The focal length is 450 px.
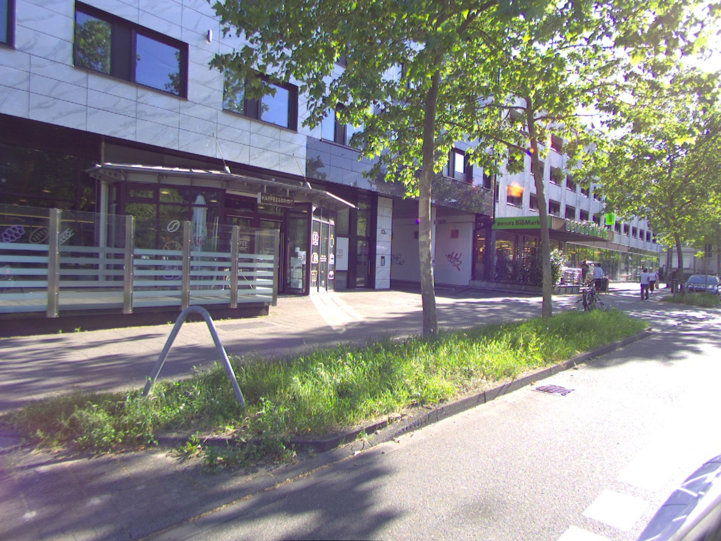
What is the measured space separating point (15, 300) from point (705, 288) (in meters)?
31.2

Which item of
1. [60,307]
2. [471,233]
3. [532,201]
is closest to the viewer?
[60,307]

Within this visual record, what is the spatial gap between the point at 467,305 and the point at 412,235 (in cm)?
1547

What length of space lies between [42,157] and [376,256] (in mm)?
13181

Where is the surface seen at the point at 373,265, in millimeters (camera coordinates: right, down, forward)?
(599, -237, 20931)

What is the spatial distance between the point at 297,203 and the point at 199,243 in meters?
3.87

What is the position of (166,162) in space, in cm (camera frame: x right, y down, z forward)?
(-599, -323, 1346)

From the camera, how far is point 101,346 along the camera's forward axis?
6496mm

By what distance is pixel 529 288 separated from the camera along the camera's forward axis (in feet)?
81.9

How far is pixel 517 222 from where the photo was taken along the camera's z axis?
1023 inches

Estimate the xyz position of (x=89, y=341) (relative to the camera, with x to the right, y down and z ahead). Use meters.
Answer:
(-4.32, 1.09, 6.87)

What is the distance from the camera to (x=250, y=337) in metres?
7.80

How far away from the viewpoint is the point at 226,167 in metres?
12.6

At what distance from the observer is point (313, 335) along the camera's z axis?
8342 mm

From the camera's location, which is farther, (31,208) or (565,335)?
(31,208)

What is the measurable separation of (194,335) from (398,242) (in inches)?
944

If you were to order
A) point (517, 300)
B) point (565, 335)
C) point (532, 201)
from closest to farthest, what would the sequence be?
point (565, 335) < point (517, 300) < point (532, 201)

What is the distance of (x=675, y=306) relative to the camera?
1920 centimetres

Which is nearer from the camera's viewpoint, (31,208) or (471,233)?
(31,208)

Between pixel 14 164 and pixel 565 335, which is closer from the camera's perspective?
pixel 565 335

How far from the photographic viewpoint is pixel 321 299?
1451cm

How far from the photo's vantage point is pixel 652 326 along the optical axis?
12.0 metres

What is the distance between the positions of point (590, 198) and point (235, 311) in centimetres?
4511
